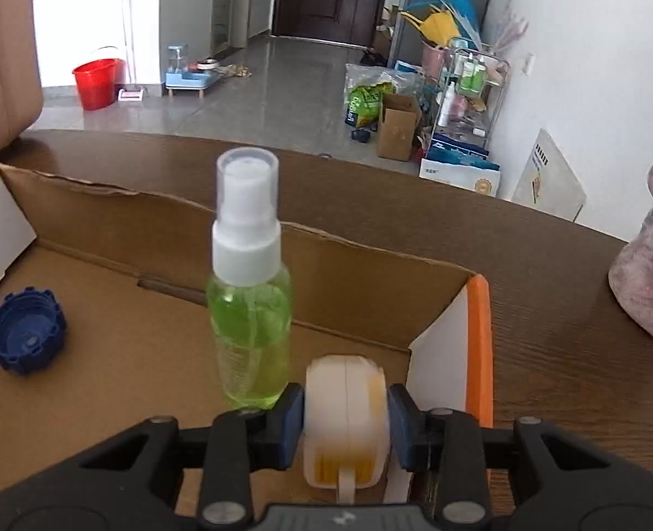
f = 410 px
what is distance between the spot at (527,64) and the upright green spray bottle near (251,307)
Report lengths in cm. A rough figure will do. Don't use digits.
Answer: one hundred sixty-three centimetres
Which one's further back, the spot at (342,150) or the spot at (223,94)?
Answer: the spot at (223,94)
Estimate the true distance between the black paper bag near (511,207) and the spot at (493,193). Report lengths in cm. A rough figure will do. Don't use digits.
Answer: no black paper bag in this image
